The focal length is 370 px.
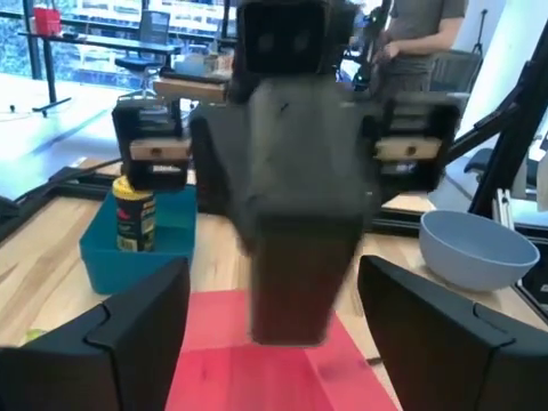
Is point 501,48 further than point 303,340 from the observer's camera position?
Yes

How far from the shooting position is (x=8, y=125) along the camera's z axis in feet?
10.956

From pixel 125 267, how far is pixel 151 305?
0.357 m

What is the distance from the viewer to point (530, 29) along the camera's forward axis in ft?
11.041

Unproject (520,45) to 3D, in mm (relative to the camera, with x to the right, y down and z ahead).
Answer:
(2180, -1426, 3445)

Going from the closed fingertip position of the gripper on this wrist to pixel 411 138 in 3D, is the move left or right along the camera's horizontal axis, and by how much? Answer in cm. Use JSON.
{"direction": "right", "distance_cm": 7.2}

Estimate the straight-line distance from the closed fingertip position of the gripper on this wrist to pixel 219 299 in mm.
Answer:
254

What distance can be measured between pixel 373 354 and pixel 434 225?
266 mm

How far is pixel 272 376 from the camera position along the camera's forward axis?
355 millimetres

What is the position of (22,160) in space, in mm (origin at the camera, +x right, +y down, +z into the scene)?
(-1942, -348, 2704)

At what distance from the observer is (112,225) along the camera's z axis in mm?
477

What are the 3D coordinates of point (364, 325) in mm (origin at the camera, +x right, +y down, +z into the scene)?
(105, 141, 439)

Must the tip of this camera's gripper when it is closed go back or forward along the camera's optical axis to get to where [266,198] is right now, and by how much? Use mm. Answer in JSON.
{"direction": "back", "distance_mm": 22}

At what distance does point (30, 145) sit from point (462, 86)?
13.195 ft

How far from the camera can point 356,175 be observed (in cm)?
9.4

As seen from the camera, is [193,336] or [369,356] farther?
[369,356]

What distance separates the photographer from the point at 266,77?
0.700 ft

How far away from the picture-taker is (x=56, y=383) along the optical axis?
0.041 metres

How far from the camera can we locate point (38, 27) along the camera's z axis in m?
3.759

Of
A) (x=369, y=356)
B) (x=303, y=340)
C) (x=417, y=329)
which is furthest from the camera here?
(x=369, y=356)

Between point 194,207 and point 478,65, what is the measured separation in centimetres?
399.1

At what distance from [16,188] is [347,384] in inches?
105.26

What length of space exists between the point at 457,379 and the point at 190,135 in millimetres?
157

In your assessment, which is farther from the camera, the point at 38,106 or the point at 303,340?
the point at 38,106

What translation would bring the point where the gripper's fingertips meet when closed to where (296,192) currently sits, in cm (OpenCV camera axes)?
(0.3, -2.3, -2.1)

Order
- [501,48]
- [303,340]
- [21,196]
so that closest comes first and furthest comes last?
[303,340]
[21,196]
[501,48]

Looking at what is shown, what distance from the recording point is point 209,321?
356 mm
